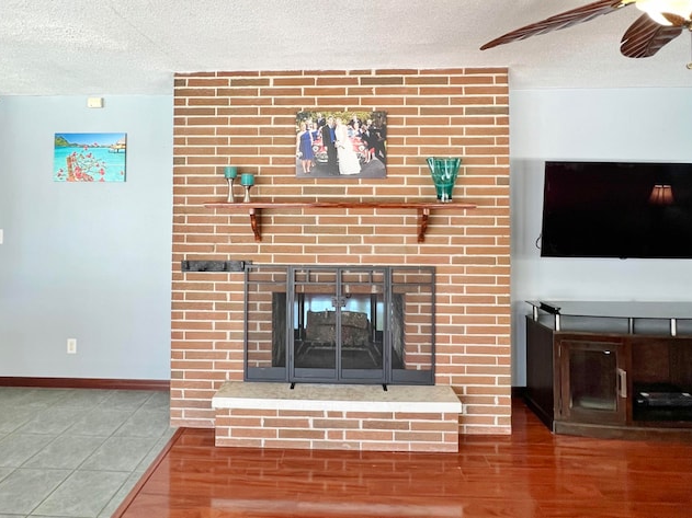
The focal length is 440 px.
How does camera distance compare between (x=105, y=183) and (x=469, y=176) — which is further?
(x=105, y=183)

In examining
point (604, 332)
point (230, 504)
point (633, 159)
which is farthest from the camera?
point (633, 159)

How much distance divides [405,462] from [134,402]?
1.91 metres

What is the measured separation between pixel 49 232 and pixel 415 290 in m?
2.68

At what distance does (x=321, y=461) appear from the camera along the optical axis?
7.34 ft

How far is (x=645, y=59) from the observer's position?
2.49 meters

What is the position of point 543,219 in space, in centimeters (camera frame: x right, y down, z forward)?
(121, -24, 272)

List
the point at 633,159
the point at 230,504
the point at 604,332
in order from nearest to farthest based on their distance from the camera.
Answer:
the point at 230,504 < the point at 604,332 < the point at 633,159

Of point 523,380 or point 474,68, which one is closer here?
point 474,68

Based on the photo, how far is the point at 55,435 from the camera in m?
2.52

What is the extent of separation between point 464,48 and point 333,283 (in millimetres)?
1455

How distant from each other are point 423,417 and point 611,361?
3.80ft

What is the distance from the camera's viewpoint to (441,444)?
7.70 ft

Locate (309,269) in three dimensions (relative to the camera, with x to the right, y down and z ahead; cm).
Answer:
(-21, 7, 263)

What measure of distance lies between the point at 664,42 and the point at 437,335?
171 cm

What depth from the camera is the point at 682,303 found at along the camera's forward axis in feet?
9.47

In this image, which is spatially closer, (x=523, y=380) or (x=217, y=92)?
(x=217, y=92)

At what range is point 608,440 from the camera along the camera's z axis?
8.18 ft

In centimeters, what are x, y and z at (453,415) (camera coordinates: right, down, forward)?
(57, 83, 235)

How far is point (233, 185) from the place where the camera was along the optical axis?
8.56 feet

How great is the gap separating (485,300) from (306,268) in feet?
3.49

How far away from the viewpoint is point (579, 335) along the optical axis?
99.0 inches

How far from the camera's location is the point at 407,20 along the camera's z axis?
2006mm
